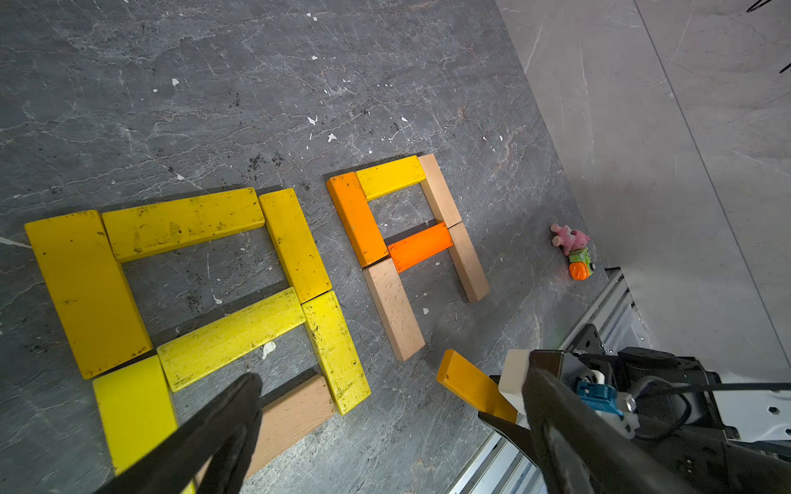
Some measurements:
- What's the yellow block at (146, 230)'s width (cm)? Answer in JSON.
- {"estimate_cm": 3.1}
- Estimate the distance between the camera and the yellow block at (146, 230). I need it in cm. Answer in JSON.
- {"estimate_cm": 18.3}
